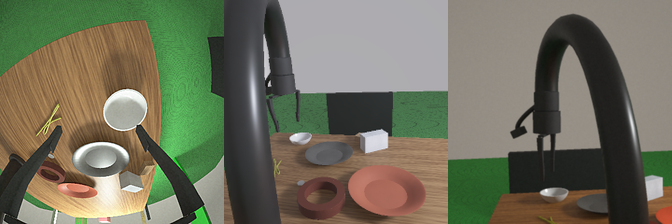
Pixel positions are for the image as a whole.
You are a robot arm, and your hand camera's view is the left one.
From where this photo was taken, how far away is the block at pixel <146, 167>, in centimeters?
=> 29.8
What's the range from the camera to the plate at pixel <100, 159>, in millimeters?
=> 278
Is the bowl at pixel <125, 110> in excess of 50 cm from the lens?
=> no
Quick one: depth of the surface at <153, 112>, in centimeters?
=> 23.9
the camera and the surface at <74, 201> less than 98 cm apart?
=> yes
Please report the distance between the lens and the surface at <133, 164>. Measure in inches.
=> 12.4
